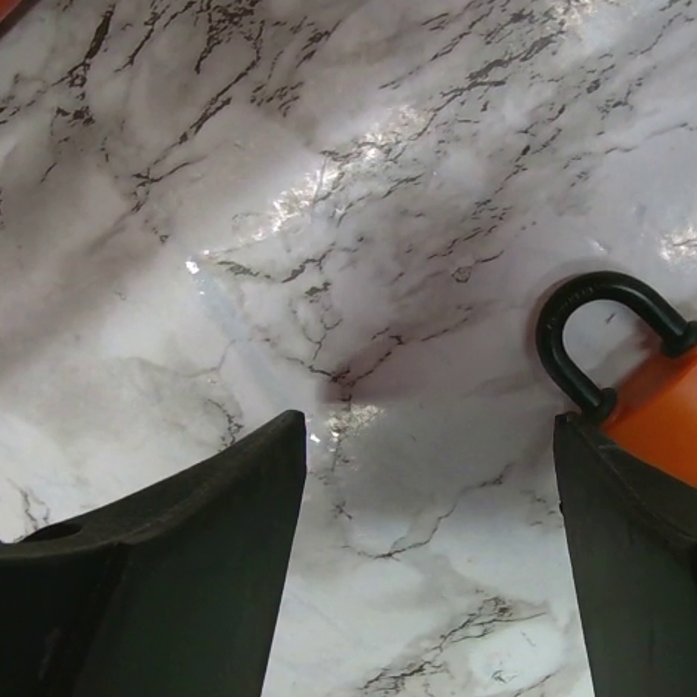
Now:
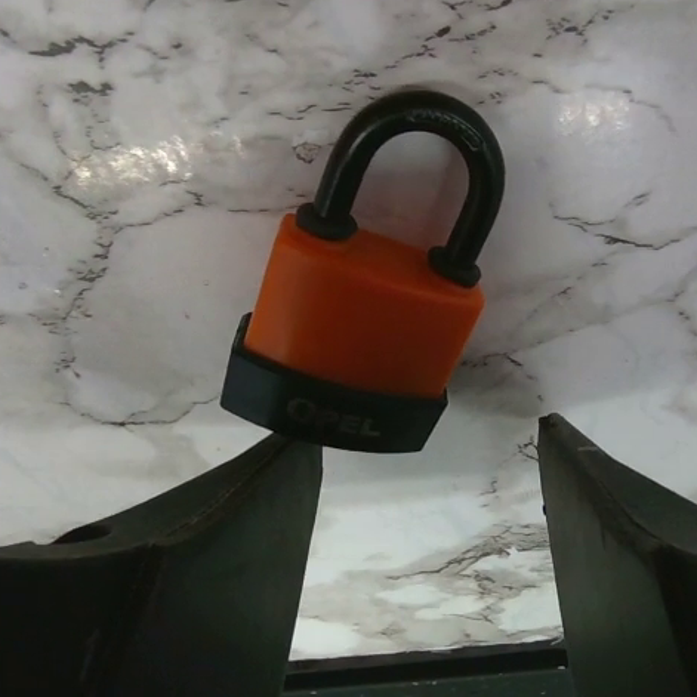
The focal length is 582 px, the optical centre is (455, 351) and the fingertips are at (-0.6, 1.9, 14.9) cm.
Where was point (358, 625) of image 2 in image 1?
out of view
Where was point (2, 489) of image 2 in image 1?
[315, 643]
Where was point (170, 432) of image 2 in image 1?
[428, 553]
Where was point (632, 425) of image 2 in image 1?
out of view
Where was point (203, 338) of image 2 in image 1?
[432, 456]
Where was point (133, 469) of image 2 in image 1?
[407, 600]
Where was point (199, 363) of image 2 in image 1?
[433, 480]
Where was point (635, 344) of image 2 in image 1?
out of view
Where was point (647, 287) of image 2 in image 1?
out of view
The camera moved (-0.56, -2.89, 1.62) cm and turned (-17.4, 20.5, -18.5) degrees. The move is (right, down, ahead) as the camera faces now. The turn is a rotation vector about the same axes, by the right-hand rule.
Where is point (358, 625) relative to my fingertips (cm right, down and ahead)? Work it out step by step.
Match in image 1: out of view, so can't triangulate
Depth ≈ 22.7 cm
Right of the camera = (x − centre x) × depth / focal length = (358 − 455) × 22.7 / 582 = -3.8 cm
Down from the camera = (y − centre y) × depth / focal length = (625 − 351) × 22.7 / 582 = 10.7 cm
From the fingertips = (right, down, depth) − fingertips = (-3.8, 10.7, 22.7) − (-0.6, 1.9, 14.9) = (-3.2, 8.8, 7.8) cm
Between the fingers? no
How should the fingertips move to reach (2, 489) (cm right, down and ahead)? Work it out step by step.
Match in image 1: (315, 643)
Lens distortion: small
With the camera's turn undone = (315, 643) rotated by (17.4, -20.5, 18.5) degrees = (20, 382)
Shift in y = 382 − 489 = -107 px
Pixels from centre = 382 − 351 = 31 px
Depth = (focal length × move down − pixels from centre × move ahead) / shift = (582 × (-2.89) − 31 × 1.62) / (-107) = (-1681.98 − 50.22) / (-107) = -1732.2 / (-107) = 16.2 cm
Right of the camera ≈ -12.8 cm
Down from the camera ≈ 3.9 cm
From the fingertips = (right, down, depth) − fingertips = (-12.8, 3.9, 16.2) − (-0.6, 1.9, 14.9) = (-12.2, 2.0, 1.3) cm
Between the fingers? no
